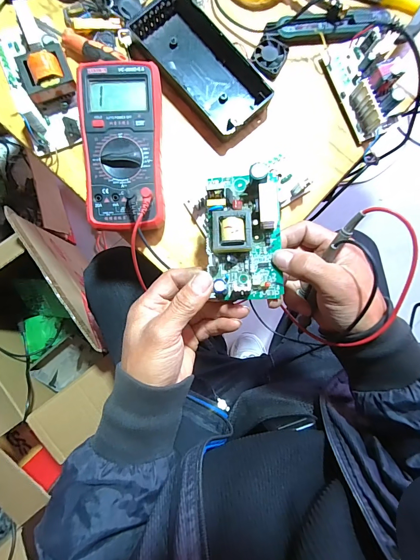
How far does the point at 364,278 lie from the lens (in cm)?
27.0

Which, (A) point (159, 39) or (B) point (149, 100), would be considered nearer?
(B) point (149, 100)

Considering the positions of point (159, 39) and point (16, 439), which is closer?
point (159, 39)

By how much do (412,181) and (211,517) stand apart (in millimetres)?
1065

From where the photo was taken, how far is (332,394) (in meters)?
0.395

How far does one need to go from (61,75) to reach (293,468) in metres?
0.491

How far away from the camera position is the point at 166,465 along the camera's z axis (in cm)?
28.1

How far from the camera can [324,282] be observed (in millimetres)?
263

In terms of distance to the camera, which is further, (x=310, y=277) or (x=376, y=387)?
(x=376, y=387)

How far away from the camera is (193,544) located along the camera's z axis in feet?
0.674

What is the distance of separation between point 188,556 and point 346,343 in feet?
0.669

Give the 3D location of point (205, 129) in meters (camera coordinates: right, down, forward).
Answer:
(-0.006, -0.191, 0.394)

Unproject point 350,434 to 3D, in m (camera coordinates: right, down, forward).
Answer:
(0.141, 0.155, 0.313)

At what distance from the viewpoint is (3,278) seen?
70.2cm

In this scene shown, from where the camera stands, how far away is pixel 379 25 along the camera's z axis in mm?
375

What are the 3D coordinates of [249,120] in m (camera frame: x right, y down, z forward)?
(0.050, -0.203, 0.397)

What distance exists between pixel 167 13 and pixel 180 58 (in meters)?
0.058

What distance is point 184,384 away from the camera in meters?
0.290

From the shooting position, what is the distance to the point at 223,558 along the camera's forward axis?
0.770 ft

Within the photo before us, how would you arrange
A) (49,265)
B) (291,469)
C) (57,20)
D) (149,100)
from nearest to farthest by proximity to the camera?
(291,469) < (149,100) < (57,20) < (49,265)

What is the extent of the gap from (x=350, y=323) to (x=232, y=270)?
115mm

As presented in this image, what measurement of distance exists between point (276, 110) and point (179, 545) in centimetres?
45.3

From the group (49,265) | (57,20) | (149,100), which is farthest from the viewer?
(49,265)
